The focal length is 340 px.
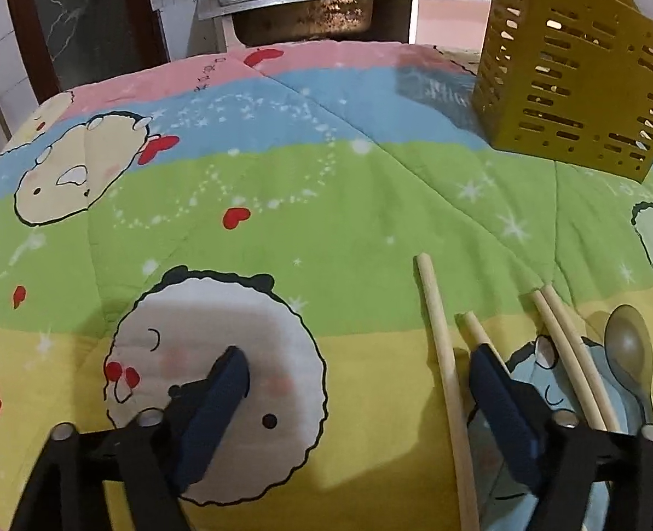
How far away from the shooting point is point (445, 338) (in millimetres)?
120

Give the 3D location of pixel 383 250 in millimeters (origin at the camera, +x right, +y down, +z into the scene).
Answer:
(25, -6, 148)

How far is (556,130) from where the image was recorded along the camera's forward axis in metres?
0.175

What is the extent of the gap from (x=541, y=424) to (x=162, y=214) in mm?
190

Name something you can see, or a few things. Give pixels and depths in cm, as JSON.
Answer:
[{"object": "pale wooden chopsticks", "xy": [447, 369], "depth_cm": 11.3}, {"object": "slotted mustard-yellow plastic holder", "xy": [576, 90], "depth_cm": 14.9}]

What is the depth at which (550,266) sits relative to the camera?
0.449 ft

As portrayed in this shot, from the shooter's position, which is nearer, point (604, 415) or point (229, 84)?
point (604, 415)

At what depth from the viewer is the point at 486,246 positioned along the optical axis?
0.146 metres

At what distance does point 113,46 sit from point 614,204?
1.624 m

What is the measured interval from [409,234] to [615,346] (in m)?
0.112

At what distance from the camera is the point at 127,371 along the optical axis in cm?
11.9

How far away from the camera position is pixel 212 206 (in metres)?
0.171

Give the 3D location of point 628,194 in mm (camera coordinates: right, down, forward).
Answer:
(215, -51, 166)

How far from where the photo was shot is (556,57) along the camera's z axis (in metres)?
0.137

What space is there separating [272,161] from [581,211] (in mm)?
186

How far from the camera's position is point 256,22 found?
785 millimetres

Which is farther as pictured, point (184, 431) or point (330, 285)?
point (330, 285)
